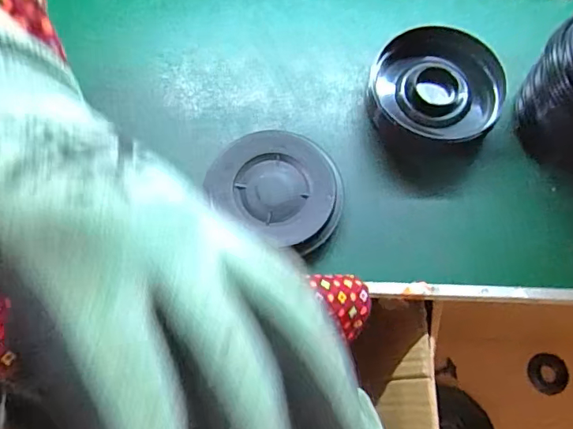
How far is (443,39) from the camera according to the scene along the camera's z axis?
1.548ft

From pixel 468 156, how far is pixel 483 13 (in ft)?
0.560

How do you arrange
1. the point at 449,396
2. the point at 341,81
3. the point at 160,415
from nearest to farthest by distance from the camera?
the point at 160,415 < the point at 341,81 < the point at 449,396

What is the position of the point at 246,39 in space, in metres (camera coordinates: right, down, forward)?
(-0.042, -0.183, 0.517)

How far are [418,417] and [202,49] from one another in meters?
0.410

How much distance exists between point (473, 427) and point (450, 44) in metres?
0.550

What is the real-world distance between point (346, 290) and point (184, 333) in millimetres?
273

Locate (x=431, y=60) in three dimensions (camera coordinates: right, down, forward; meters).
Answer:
(0.139, -0.148, 0.476)

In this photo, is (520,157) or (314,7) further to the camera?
(314,7)

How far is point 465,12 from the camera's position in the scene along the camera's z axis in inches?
20.49

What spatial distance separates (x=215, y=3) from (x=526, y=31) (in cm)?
32.6

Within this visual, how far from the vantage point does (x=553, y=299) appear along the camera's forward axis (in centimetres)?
42.9

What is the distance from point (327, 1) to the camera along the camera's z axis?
0.534 m

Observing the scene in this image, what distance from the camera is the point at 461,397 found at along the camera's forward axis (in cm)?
74.4

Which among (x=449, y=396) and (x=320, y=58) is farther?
(x=449, y=396)

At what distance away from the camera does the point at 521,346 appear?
795 mm

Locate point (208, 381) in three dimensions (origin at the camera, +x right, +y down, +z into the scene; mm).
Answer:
(-16, 35, 103)

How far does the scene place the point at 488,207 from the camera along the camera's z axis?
1.520 feet

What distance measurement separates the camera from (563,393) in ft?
2.562

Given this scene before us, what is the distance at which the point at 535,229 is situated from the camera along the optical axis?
0.463 metres

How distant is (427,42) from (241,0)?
0.675 feet

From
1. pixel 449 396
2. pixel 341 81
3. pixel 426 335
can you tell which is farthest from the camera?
pixel 449 396

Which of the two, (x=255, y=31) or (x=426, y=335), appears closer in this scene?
(x=426, y=335)
